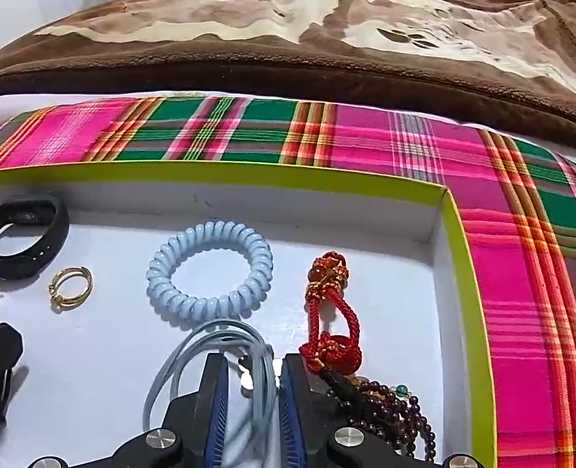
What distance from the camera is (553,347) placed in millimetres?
133

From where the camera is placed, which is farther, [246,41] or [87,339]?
[246,41]

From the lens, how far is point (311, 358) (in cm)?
12.6

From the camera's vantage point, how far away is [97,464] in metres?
0.062

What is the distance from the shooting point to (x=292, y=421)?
84 millimetres

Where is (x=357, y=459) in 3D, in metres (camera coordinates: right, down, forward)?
(0.015, 0.046, 0.066)

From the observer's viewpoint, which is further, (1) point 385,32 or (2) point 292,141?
(1) point 385,32

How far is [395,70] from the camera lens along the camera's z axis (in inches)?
14.69

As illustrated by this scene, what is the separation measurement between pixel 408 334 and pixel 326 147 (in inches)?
5.29

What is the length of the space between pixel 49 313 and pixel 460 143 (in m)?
0.270

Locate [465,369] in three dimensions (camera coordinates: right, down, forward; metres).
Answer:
(0.061, 0.044, 0.111)

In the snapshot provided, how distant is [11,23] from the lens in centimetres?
114.7

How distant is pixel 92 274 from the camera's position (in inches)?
6.33

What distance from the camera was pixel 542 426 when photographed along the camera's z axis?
109mm

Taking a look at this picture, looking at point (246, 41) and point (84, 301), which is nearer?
point (84, 301)

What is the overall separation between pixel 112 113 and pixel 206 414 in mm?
281

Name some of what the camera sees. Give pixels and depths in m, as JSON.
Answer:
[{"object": "tray walls", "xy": [449, 241], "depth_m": 0.148}]

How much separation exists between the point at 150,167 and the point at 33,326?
0.313 feet
